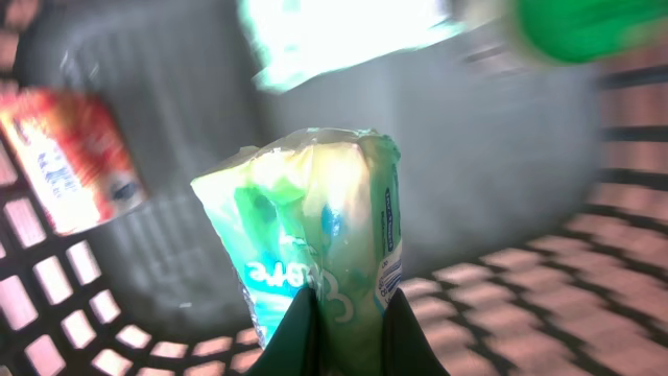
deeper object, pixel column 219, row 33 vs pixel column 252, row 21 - pixel column 219, row 33
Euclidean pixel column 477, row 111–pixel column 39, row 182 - 26.0cm
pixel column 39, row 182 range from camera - 17.2cm
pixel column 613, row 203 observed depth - 22.9cm
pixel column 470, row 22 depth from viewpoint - 19.5cm
